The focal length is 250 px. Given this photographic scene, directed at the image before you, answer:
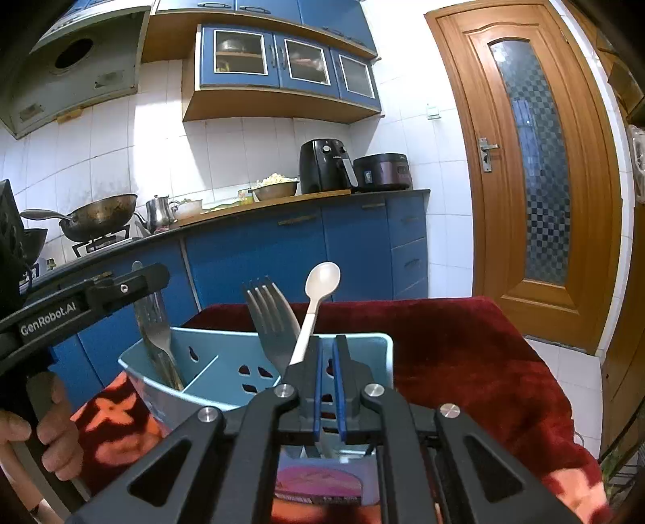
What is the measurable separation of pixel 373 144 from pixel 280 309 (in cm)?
157.7

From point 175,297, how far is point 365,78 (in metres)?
1.51

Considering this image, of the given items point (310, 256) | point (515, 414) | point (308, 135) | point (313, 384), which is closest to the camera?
point (313, 384)

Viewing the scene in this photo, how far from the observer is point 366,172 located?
1.20m

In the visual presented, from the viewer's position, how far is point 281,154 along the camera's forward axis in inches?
47.64

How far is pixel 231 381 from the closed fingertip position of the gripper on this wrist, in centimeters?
9.5

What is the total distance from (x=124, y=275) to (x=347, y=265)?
0.85 meters

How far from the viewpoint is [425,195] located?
1.26 m

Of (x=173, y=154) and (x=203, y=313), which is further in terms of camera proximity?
(x=173, y=154)

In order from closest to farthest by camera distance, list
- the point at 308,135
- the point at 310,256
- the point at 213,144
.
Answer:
the point at 310,256 < the point at 213,144 < the point at 308,135

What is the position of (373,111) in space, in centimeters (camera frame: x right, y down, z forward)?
(30.3, -101.5, 121.8)

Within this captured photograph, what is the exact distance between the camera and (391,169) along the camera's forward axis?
114.8cm

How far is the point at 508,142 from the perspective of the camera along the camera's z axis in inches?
31.27

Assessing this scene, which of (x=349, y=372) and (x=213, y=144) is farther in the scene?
(x=213, y=144)

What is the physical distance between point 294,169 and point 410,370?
1.29m

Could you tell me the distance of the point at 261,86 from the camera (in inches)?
30.28

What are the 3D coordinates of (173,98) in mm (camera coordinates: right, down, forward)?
(-716, -870, 776)

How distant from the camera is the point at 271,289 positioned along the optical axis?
0.14 meters

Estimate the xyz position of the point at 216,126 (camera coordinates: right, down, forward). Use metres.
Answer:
(-0.522, -0.748, 0.957)

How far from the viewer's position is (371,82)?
113.8 centimetres

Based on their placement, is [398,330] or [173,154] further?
[173,154]

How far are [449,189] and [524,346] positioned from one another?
117.7cm

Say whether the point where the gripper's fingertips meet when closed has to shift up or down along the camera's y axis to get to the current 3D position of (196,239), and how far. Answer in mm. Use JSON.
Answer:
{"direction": "up", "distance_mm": 142}

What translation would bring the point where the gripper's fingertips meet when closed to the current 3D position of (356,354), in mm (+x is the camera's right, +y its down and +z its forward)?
(18, 6, 7)

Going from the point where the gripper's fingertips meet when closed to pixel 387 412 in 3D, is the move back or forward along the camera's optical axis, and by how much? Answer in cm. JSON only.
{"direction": "back", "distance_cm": 6.3}

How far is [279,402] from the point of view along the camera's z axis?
0.234 feet

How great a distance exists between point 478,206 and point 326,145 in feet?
2.68
